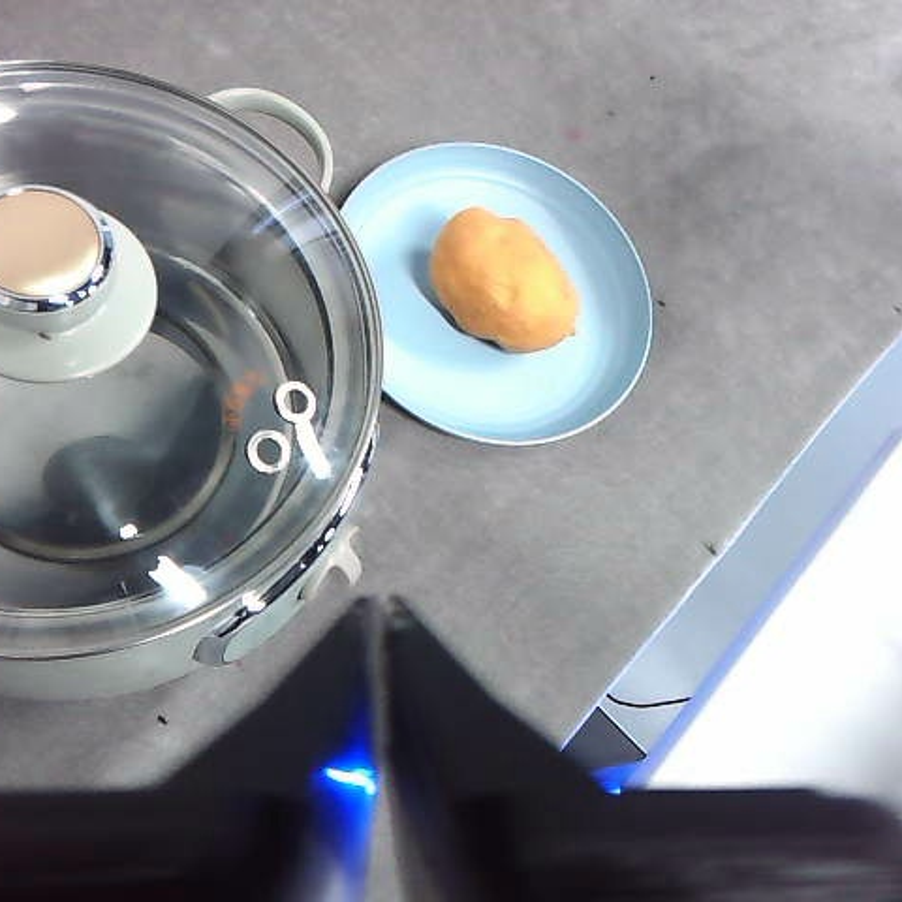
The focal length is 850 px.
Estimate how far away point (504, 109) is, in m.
0.578
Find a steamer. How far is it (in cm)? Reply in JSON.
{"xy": [46, 666], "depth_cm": 28.7}
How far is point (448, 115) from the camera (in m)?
0.566
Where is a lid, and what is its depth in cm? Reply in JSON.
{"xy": [196, 357], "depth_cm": 42.2}
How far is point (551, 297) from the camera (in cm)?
47.3
